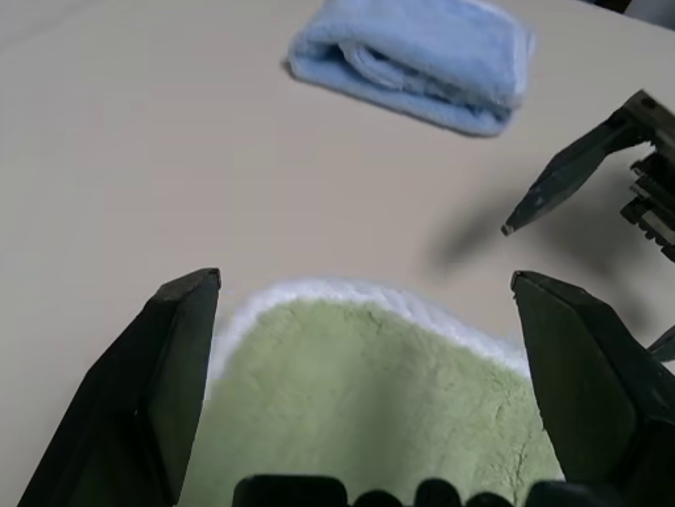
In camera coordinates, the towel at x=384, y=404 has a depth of 19.6 cm.
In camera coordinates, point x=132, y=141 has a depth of 27.4 cm.
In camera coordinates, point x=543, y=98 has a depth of 39.3 cm.
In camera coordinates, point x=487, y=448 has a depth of 19.7 cm.
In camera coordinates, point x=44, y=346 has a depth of 19.4 cm.
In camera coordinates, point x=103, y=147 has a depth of 26.7 cm.
